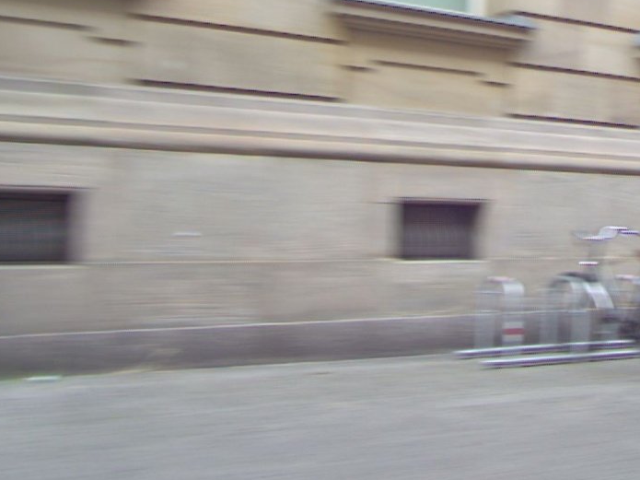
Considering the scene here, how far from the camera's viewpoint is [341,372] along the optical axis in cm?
677

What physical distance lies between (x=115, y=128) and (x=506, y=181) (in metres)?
3.35

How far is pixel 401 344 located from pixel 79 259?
262 cm

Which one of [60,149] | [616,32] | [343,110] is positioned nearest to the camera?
[60,149]

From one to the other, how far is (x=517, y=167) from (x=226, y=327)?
293 cm

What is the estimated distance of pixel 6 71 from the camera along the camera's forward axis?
21.6 ft

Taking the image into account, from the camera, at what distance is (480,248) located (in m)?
7.89

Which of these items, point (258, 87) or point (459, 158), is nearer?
point (258, 87)

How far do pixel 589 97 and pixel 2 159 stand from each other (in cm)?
530

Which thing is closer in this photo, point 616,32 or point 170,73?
point 170,73

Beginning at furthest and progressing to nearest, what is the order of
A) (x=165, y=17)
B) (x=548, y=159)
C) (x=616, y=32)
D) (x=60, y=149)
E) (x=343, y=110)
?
(x=616, y=32)
(x=548, y=159)
(x=343, y=110)
(x=165, y=17)
(x=60, y=149)

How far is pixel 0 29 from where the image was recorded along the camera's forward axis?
260 inches

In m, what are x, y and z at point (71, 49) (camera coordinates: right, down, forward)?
(-1.75, -1.32, 6.83)

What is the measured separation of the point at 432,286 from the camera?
25.3 feet

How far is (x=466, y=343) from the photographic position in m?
7.46

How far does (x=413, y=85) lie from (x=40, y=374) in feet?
12.3

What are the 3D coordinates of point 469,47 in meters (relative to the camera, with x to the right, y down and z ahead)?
(1.35, -1.67, 8.06)

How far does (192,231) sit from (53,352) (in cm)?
122

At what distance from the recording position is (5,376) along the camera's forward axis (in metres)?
6.28

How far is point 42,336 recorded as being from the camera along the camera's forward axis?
21.3 ft

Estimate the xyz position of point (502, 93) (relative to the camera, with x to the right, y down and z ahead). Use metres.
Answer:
(1.70, -1.31, 8.25)

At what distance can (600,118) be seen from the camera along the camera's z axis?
8.71m

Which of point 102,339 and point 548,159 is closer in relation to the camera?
point 102,339
